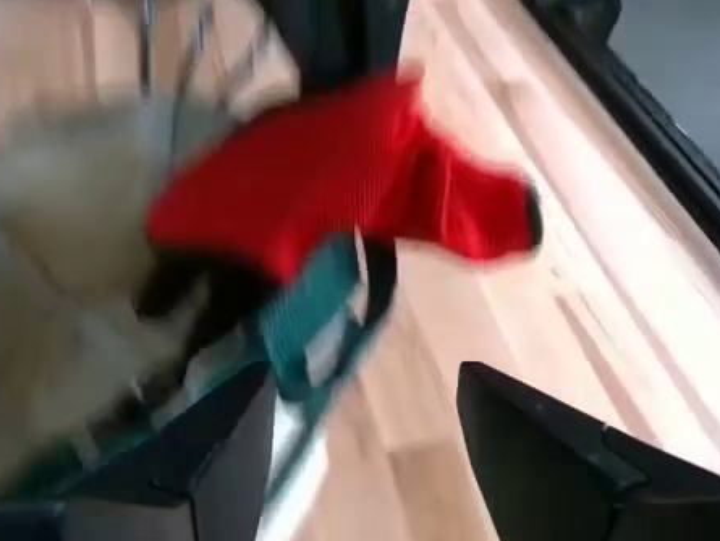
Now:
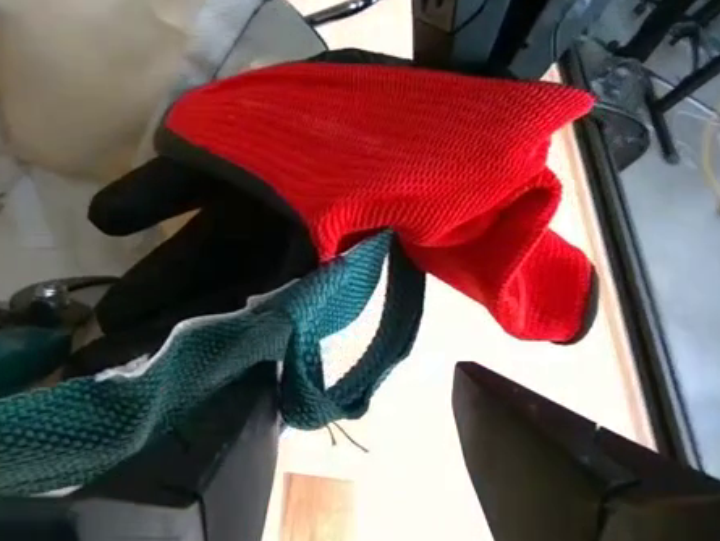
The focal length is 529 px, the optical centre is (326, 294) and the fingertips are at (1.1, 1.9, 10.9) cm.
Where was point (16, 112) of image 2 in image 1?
[57, 265]
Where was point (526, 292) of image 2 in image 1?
[468, 223]
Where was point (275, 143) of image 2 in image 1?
[224, 211]
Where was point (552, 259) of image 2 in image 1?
[486, 190]
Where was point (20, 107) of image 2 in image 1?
[57, 261]
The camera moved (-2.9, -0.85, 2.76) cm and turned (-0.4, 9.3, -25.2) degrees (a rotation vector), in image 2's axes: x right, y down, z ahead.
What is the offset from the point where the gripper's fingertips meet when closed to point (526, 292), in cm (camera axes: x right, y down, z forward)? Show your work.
Same point in image 1: (468, 223)
Lens distortion: small
Without the rotation = (468, 223) rotated by (0.4, -9.3, 25.2) degrees = (398, 269)
Parallax in x = 398 - 526 = -128 px
Pixels from centre = 398 - 326 = 72 px
Depth = (focal length × move right - pixels from centre × move ahead) / parallax = (529 × (-2.9) - 72 × 2.76) / (-128) = (-1534.1 - 198.72) / (-128) = -1732.82 / (-128) = 13.5 cm
Right of the camera = (x - centre x) × depth / focal length = (526 - 326) × 13.5 / 529 = 5.1 cm
Down from the camera = (y - centre y) × depth / focal length = (292 - 294) × 13.5 / 529 = -0.1 cm
Offset = (right, down, depth) - fingertips = (5.1, -0.1, 13.5) - (1.1, 1.9, 10.9) = (4.0, -2.0, 2.6) cm
Would the fingertips close on that exact spot? no
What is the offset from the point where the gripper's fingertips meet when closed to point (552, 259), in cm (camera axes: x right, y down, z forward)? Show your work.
Same point in image 1: (486, 190)
Lens distortion: small
Without the rotation = (486, 190) rotated by (0.4, -9.3, 25.2) degrees = (427, 247)
Parallax in x = 427 - 552 = -125 px
Pixels from centre = 427 - 326 = 101 px
Depth = (focal length × move right - pixels from centre × move ahead) / parallax = (529 × (-2.9) - 101 × 2.76) / (-125) = (-1534.1 - 278.76) / (-125) = -1812.86 / (-125) = 14.5 cm
Right of the camera = (x - centre x) × depth / focal length = (552 - 326) × 14.5 / 529 = 6.2 cm
Down from the camera = (y - centre y) × depth / focal length = (259 - 294) × 14.5 / 529 = -1.0 cm
Offset = (right, down, depth) - fingertips = (6.2, -1.0, 14.5) - (1.1, 1.9, 10.9) = (5.1, -2.9, 3.6) cm
Would the fingertips close on that exact spot? no
